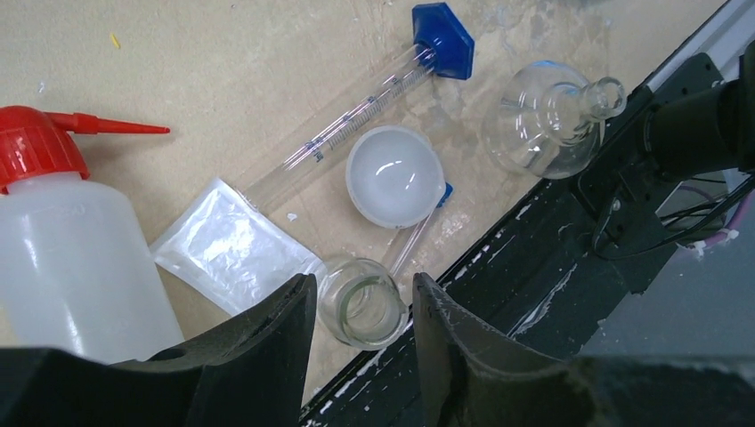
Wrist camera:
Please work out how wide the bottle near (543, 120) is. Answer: The bottle near (543, 120): about 7.2 centimetres.
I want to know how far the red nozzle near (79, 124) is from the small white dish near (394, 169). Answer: 17.2 centimetres
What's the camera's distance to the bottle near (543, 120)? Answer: The camera is 23.6 centimetres from the bottle near (543, 120).
